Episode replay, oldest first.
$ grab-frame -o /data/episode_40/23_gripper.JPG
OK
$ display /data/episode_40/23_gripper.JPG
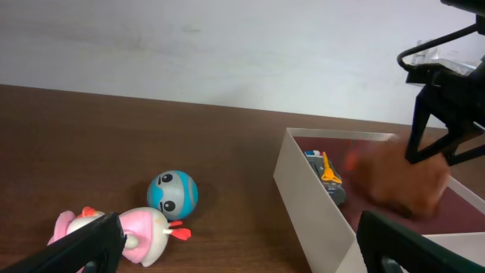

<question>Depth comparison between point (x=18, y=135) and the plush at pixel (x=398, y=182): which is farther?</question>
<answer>Point (x=18, y=135)</answer>
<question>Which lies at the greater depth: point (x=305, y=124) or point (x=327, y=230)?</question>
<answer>Point (x=305, y=124)</answer>
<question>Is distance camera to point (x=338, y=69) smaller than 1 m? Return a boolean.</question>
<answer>True</answer>
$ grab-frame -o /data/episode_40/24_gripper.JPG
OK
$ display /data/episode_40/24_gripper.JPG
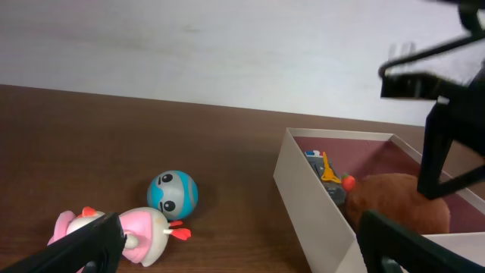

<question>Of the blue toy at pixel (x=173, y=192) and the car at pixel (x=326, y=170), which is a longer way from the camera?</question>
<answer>The car</answer>
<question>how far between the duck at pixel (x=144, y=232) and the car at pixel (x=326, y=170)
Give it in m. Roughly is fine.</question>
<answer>Around 0.24 m</answer>
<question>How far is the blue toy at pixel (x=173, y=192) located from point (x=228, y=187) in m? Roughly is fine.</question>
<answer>Around 0.11 m</answer>
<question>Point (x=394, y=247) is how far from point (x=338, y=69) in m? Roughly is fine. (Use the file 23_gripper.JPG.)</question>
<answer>Around 0.61 m</answer>
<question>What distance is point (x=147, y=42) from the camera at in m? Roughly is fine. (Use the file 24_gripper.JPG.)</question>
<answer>Around 0.54 m</answer>
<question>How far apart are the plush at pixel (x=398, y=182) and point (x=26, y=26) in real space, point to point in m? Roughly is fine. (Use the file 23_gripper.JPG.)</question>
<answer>Around 0.73 m</answer>
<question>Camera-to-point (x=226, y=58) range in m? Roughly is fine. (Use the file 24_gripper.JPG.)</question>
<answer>Around 0.57 m</answer>
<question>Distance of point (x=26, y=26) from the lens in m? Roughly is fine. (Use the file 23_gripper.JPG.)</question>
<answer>Around 0.50 m</answer>
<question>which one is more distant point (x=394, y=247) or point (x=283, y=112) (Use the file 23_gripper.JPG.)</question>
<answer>Point (x=283, y=112)</answer>
